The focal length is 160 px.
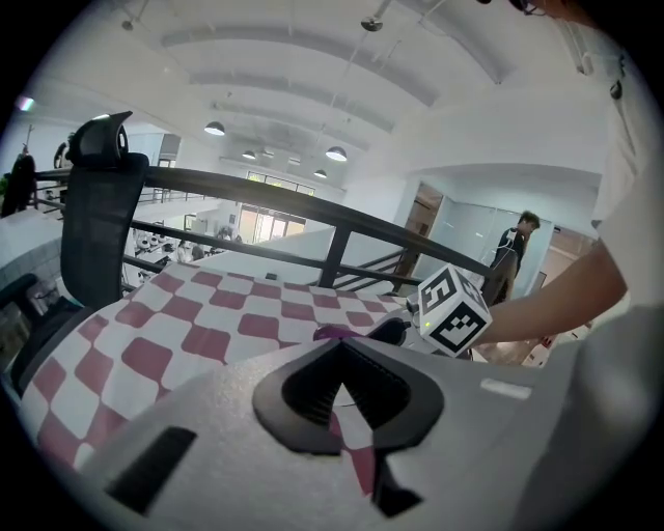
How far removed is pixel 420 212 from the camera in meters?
4.530

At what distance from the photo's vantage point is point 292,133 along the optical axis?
434.2cm

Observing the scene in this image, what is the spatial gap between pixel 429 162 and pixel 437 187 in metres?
1.394

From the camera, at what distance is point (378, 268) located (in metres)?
2.496

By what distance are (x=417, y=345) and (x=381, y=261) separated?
235.8 centimetres

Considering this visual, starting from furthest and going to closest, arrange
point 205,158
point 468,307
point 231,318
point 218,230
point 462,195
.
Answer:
point 218,230
point 205,158
point 462,195
point 231,318
point 468,307

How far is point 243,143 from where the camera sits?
14.925 feet

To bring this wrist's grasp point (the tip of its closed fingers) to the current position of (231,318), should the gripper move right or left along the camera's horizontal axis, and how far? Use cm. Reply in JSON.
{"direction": "left", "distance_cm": 23.6}

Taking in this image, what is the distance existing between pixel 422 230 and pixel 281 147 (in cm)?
582.3

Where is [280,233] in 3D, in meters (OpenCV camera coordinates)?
(-2.213, -1.199, 5.945)

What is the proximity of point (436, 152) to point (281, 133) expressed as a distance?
5103 mm

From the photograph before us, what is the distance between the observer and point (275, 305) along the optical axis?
389mm

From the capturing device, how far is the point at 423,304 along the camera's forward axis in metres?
0.184

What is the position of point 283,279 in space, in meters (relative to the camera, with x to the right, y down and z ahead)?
(-0.729, 0.212, 2.092)

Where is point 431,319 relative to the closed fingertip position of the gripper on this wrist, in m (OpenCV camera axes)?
(0.097, 0.009, 0.044)

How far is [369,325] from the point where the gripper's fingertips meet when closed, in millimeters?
353

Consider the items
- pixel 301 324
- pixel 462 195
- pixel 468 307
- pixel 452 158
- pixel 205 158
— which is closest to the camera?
pixel 468 307

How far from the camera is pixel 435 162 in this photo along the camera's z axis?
2067 mm

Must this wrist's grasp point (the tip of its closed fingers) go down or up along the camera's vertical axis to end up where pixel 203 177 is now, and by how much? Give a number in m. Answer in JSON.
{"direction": "up", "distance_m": 0.338}

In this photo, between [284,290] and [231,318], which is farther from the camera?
[284,290]

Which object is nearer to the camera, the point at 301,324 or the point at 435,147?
the point at 301,324

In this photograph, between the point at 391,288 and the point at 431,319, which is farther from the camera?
the point at 391,288

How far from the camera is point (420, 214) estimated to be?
454.7cm

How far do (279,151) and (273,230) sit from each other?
307.0cm

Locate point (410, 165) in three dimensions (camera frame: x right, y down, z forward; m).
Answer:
(1.460, -1.967, 2.658)

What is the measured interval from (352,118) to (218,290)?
4882 mm

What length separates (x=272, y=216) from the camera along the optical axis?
563.2 centimetres
